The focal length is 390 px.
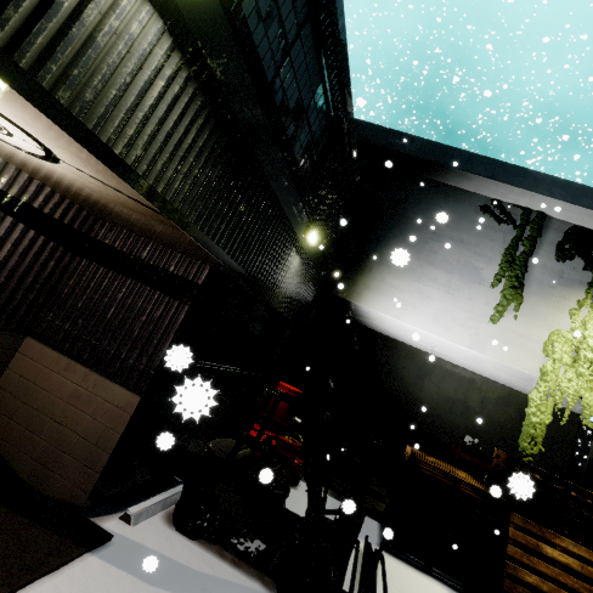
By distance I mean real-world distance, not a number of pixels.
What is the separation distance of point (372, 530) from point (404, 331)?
614cm

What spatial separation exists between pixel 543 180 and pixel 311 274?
7.62 metres

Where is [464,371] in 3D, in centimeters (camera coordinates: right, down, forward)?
(659, 286, 1479)

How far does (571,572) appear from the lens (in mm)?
7473

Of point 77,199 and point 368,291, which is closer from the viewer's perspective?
point 77,199

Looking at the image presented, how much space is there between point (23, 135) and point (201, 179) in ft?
5.91

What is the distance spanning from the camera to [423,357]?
1523 cm

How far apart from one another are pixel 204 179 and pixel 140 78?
1.40 meters

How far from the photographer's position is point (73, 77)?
2.79m

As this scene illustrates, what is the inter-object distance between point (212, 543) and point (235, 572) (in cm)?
60

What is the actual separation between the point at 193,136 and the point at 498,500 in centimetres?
883

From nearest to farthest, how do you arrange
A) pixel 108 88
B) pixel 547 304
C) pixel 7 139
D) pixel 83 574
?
pixel 108 88, pixel 7 139, pixel 83 574, pixel 547 304

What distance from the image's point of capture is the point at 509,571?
23.6ft

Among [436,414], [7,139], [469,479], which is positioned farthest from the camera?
[436,414]

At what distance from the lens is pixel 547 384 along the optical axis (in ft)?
34.4

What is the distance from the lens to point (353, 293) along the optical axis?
1234 cm

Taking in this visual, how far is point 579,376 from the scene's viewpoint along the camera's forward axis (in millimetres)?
10328

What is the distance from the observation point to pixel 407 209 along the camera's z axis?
12.6 meters

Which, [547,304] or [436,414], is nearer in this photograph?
[547,304]

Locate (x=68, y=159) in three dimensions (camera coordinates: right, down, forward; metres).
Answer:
(-1.71, -1.05, 3.05)

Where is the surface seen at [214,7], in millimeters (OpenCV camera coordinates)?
(-768, -2760, 3627)

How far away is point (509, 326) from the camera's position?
36.5ft

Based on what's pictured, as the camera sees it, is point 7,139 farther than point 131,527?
No
